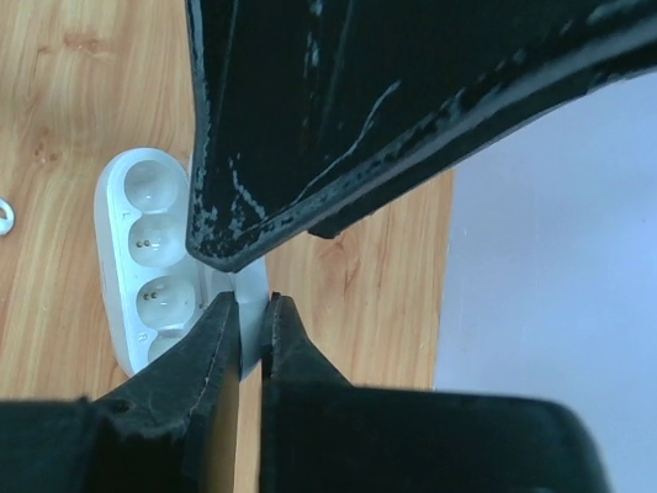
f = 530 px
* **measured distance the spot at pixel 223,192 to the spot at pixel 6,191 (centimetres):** 31.7
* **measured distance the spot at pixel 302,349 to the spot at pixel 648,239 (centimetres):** 45.2
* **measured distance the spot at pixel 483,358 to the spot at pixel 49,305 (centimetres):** 41.1
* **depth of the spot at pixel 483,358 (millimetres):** 554
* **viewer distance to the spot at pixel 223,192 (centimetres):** 9.9
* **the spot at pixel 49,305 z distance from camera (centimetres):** 35.5
